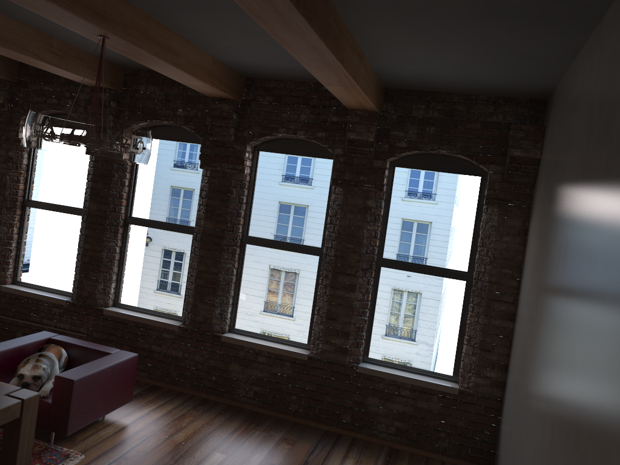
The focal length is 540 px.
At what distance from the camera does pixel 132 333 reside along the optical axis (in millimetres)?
5928

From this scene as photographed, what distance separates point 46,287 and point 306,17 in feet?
17.3

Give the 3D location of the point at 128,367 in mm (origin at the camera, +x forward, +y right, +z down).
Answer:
(4830, -1633, 1436)

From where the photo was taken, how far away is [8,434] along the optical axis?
12.5 feet

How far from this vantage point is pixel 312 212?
5586mm

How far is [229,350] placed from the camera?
560cm

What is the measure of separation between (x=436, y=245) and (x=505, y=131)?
124cm

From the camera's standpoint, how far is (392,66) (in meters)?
4.36

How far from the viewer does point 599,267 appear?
7.16 ft

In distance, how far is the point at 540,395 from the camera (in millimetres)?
3063

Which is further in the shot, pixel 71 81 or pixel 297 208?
pixel 71 81

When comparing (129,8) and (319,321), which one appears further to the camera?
(319,321)

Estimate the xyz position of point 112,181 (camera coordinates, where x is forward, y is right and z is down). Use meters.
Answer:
(6.05, -2.23, -0.29)

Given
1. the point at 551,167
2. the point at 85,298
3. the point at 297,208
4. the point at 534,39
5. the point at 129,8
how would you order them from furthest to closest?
the point at 85,298 → the point at 297,208 → the point at 551,167 → the point at 129,8 → the point at 534,39

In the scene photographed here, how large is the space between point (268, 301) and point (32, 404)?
2419 mm

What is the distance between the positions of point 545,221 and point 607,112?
5.11ft

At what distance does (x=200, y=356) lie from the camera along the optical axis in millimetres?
5693

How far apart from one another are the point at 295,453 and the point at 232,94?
3401mm

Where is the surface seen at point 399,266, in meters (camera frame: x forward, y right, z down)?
(5.29, 0.89, 0.58)

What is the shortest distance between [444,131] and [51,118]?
3.32 meters

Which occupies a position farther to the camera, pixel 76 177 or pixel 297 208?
pixel 76 177

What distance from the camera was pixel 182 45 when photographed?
4.35 metres

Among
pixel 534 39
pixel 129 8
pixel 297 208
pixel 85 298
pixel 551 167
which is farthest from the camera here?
pixel 85 298
